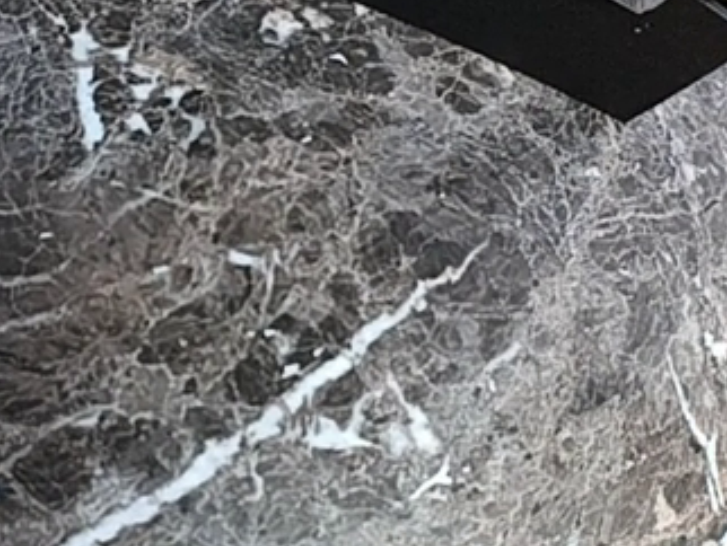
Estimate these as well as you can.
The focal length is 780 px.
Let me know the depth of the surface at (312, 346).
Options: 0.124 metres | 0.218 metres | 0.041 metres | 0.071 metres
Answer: 0.218 metres
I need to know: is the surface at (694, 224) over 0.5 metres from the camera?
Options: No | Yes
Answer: No
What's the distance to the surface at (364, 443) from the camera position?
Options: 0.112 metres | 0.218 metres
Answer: 0.218 metres
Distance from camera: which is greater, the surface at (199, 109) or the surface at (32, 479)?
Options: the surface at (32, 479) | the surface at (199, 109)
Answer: the surface at (199, 109)
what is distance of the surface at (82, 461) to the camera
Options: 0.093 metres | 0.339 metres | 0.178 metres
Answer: 0.178 metres
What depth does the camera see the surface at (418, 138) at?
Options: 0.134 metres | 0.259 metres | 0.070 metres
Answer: 0.259 metres
